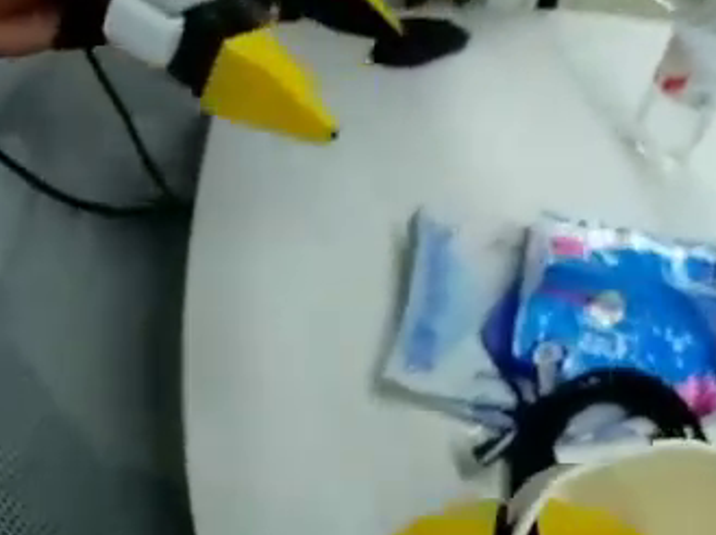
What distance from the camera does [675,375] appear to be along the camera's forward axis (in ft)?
0.648

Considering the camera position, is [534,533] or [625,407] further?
[625,407]

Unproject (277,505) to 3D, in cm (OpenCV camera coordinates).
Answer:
(-4.6, 11.2, 20.2)

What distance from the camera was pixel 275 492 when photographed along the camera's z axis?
20.6cm

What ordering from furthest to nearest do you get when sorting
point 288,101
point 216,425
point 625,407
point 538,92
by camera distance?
point 538,92
point 216,425
point 625,407
point 288,101

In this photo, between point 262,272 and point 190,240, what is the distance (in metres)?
0.067

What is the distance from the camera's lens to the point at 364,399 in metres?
0.230

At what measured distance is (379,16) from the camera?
0.204 m

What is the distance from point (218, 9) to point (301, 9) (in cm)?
8.1

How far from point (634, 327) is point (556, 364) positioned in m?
0.051

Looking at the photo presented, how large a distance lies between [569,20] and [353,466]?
1.825ft

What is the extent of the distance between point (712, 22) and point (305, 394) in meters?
0.352

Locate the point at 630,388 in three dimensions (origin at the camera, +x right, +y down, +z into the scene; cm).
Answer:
(13.2, 6.1, 19.4)

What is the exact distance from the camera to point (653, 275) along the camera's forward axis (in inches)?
8.20

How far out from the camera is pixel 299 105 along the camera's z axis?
0.468 feet

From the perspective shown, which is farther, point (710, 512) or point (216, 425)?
point (216, 425)

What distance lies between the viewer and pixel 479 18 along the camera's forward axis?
0.478 meters

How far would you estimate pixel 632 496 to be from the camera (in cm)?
8.2

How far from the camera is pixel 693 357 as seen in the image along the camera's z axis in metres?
0.198

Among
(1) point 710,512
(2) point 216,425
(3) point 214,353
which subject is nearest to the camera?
(1) point 710,512

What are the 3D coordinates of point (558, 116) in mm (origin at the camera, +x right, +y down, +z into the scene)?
(165, -134, 355)

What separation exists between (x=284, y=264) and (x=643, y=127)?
296mm

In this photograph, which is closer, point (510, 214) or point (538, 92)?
point (510, 214)
